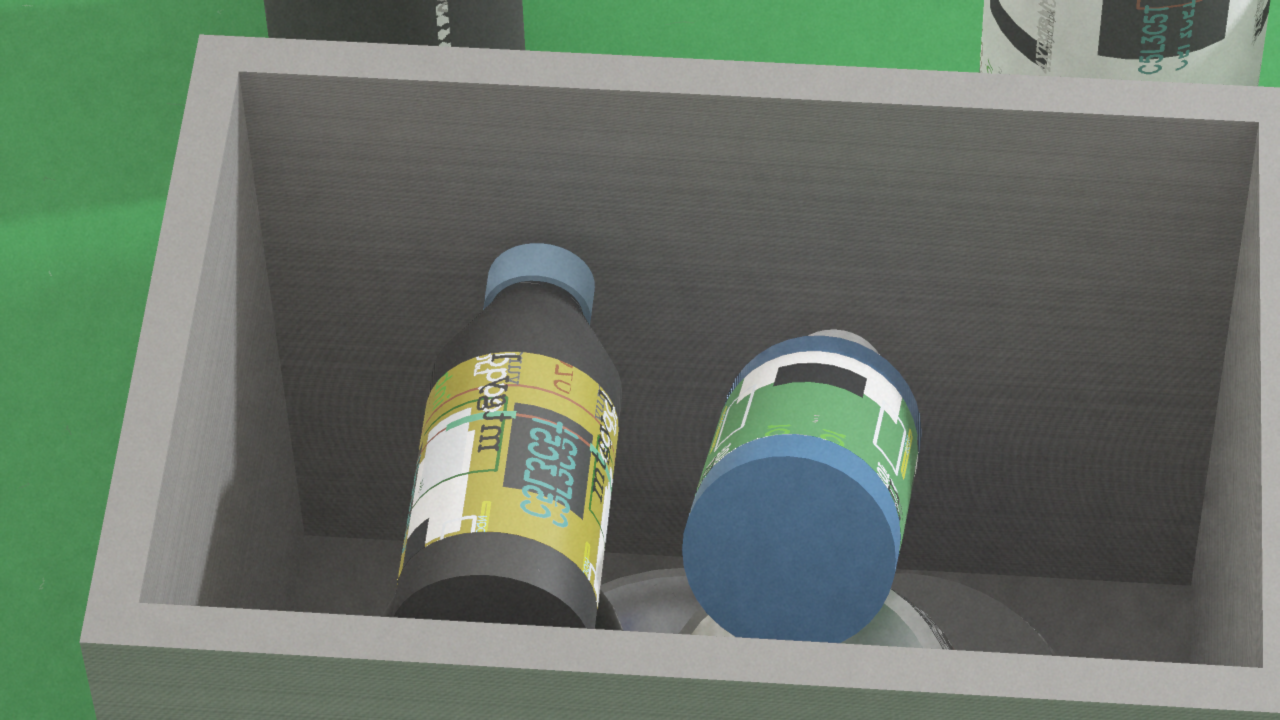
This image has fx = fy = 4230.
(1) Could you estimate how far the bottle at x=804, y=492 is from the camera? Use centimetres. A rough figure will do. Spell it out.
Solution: one hundred nine centimetres
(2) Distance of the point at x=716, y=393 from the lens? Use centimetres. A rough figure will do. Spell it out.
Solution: one hundred twenty-four centimetres
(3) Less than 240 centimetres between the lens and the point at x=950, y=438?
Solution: yes
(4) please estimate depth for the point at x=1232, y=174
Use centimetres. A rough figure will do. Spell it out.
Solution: one hundred fifteen centimetres
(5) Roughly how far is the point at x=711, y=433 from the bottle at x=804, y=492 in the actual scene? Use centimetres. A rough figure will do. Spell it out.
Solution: seventeen centimetres
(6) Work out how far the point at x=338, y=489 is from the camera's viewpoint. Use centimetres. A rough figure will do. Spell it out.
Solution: one hundred thirty centimetres
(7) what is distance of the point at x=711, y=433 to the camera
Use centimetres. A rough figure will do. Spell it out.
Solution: one hundred twenty-six centimetres
